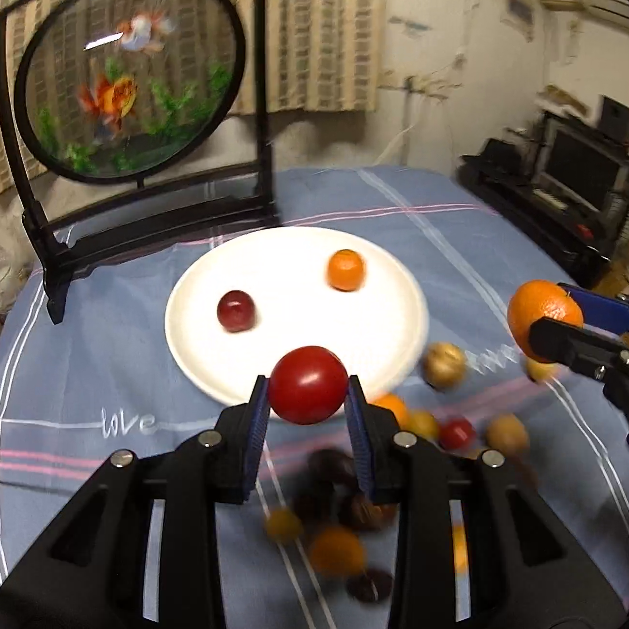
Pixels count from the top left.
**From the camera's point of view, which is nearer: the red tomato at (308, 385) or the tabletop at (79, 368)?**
the red tomato

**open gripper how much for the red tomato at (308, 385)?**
30 millimeters

